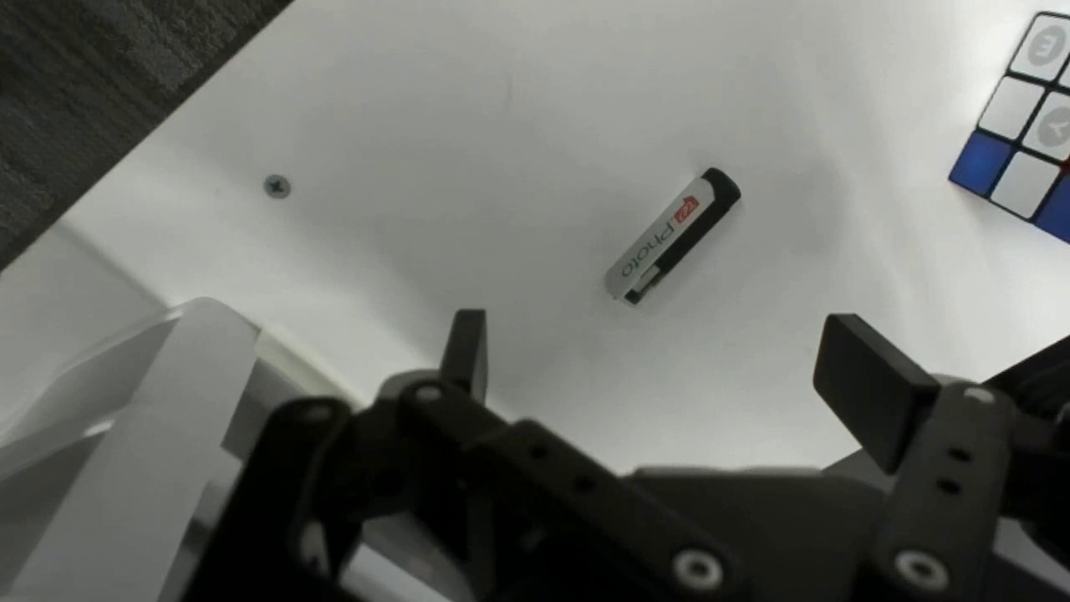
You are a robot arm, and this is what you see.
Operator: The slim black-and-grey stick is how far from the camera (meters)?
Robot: 0.212
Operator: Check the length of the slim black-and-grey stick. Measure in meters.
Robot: 0.057
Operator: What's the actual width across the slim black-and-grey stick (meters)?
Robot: 0.016
